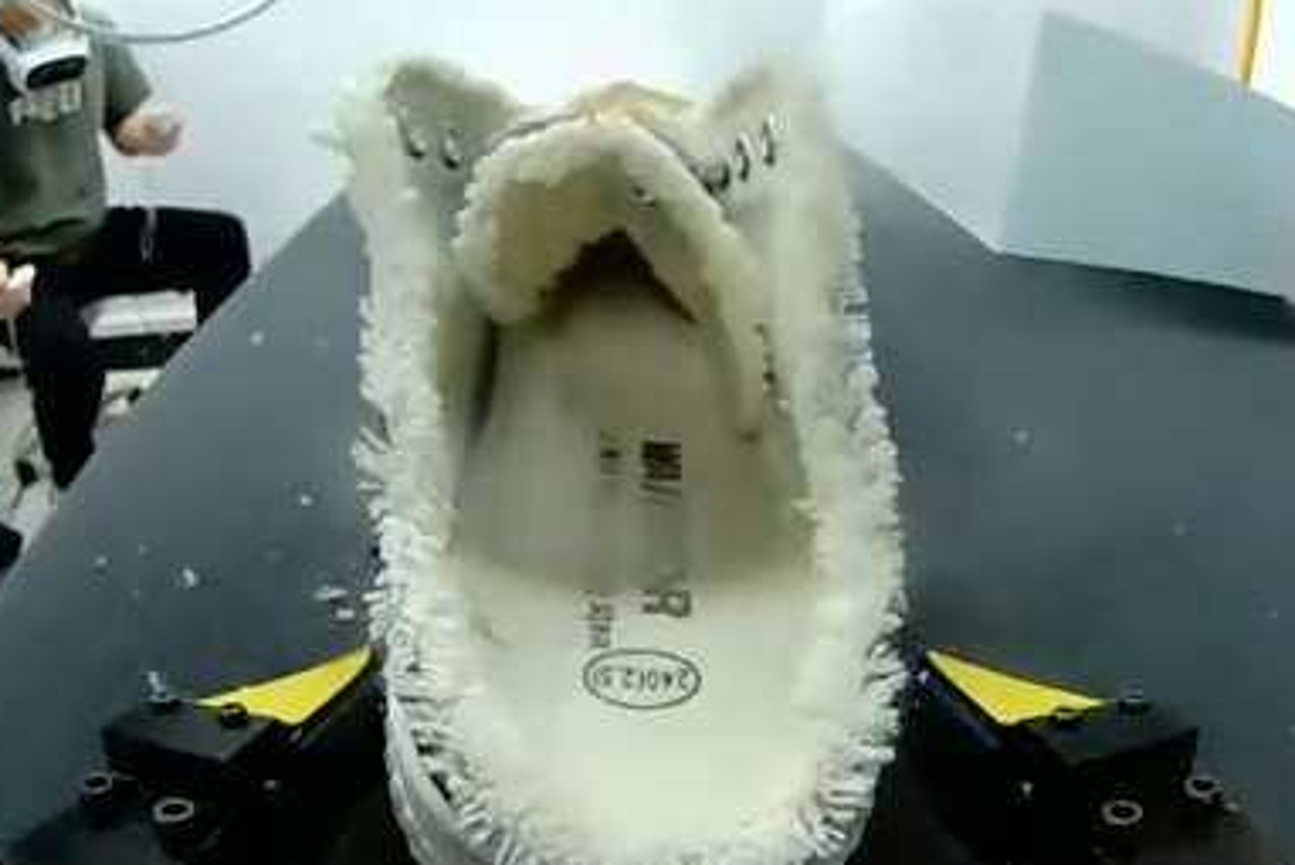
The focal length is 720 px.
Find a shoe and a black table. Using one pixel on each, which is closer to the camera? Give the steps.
Shoe: pixel (835, 459), depth ≈ 9.6 cm
Black table: pixel (1161, 496), depth ≈ 18.2 cm
Comparison: 9.6 < 18.2
Closer to the camera: shoe
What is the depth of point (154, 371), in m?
1.558
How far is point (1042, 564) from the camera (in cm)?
15.8
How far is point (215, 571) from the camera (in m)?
0.140
